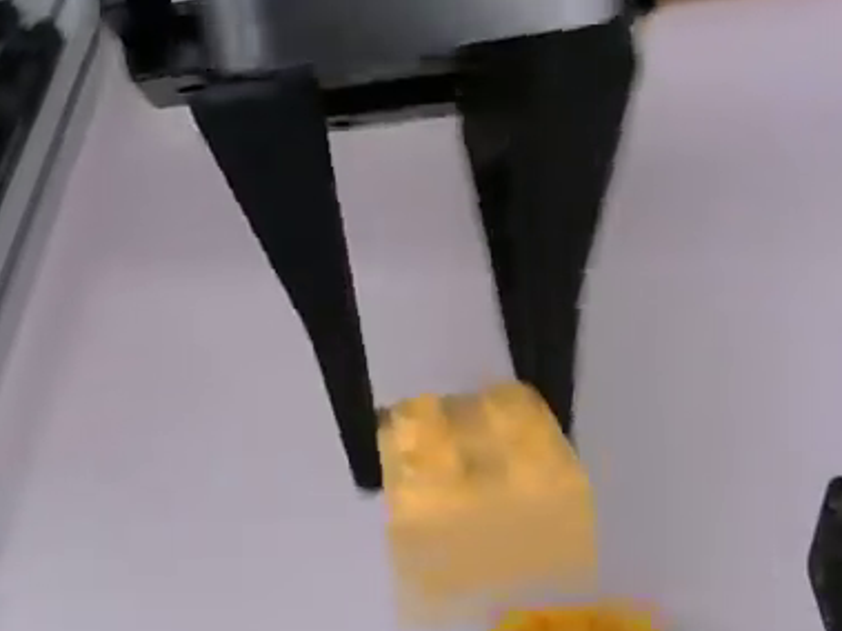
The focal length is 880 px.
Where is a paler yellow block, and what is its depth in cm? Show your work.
Position in the image: (485, 481)
Opposite edges: (389, 516), (587, 483)
Size in pixels = sqrt((587 - 389)**2 + (516 - 483)**2) = 201 px
True size ~ 3.1 cm
Distance from the camera = focal length * true size / size in pixels = 880 * 3.1 / 201 = 13.6 cm
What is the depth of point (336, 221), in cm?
14.5
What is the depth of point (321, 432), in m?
0.363
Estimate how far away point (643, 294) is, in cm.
36.8
